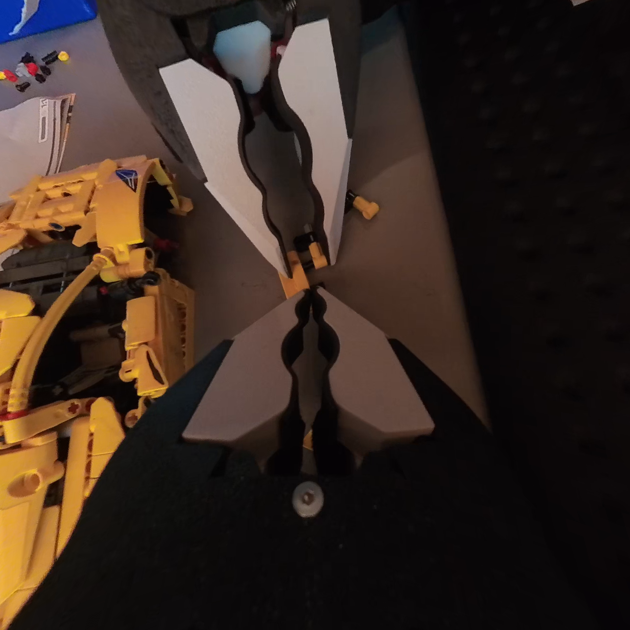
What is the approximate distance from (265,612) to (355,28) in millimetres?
171

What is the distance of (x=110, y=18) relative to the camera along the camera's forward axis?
0.09m

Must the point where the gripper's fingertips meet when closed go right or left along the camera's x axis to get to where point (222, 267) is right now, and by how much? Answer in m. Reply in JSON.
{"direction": "left", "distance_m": 0.061}

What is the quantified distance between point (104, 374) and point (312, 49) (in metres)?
0.18

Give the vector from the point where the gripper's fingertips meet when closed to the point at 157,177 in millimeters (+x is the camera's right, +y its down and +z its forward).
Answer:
(-96, -70, 9)

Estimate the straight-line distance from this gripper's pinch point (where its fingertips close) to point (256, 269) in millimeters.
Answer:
45

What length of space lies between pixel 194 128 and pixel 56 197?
11.7 centimetres

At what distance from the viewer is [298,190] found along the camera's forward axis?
0.602 feet

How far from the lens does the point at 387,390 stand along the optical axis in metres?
0.08

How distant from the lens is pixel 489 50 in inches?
6.57

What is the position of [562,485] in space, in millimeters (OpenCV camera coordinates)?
(100, 69, 106)

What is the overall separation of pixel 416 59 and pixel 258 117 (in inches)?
4.81

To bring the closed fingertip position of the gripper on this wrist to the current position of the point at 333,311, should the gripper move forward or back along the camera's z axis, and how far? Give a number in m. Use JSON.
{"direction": "back", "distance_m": 0.040}

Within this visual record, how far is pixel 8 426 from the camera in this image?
9.2 centimetres

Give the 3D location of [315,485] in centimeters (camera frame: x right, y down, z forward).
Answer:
(0.0, 3.4, 5.2)

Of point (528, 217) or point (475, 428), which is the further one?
point (528, 217)

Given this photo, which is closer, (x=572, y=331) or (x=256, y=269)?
(x=572, y=331)

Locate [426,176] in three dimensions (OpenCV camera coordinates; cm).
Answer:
(7.3, -9.0, 17.2)

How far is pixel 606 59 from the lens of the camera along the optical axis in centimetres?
15.3

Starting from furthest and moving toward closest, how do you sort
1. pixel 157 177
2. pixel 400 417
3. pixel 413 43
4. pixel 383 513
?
pixel 413 43 → pixel 157 177 → pixel 400 417 → pixel 383 513

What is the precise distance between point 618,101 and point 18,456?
324 mm

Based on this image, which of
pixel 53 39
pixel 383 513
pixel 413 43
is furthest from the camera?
pixel 53 39

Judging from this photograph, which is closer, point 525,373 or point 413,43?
point 525,373

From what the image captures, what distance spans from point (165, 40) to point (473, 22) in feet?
0.66

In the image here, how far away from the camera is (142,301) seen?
0.430ft

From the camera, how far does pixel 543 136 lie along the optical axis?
14.6 cm

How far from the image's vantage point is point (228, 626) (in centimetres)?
3.7
